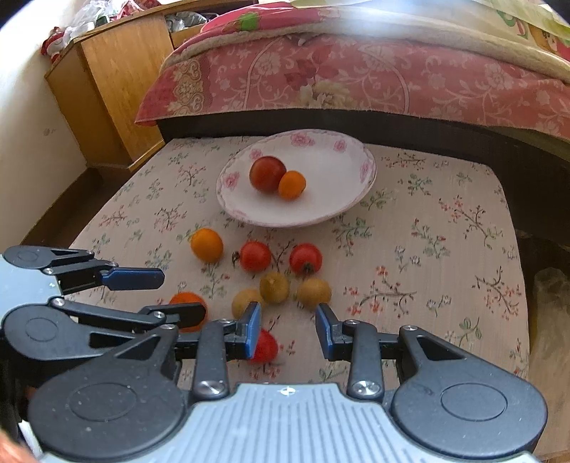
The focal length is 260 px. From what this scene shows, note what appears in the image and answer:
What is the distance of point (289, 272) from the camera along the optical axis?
24.1 centimetres

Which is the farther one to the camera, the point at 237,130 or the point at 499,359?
the point at 237,130

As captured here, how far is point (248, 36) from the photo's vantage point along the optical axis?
30.5cm

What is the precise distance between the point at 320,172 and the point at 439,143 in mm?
172

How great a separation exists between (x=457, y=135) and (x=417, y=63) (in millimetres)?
108

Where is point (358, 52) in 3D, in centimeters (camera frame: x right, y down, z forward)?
(9.3, -25.3, 26.9)

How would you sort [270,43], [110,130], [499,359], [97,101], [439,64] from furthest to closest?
1. [110,130]
2. [97,101]
3. [270,43]
4. [439,64]
5. [499,359]

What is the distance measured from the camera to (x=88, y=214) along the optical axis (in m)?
0.880

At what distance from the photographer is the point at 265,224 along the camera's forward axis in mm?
238

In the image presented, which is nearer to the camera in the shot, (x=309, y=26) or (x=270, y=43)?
(x=309, y=26)

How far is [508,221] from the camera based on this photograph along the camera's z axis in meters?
0.219

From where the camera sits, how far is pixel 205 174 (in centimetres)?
37.4

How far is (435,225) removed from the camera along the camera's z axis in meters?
0.240

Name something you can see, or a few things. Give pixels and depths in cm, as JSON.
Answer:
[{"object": "white floral plate", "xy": [320, 203], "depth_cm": 28.1}, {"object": "wooden cabinet", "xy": [118, 82], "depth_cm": 59.3}]

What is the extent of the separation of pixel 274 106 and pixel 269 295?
0.963 feet

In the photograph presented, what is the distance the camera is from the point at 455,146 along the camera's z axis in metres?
0.287

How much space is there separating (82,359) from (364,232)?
0.246 m

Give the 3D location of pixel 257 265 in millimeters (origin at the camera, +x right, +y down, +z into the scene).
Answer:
(-26, 16, 236)
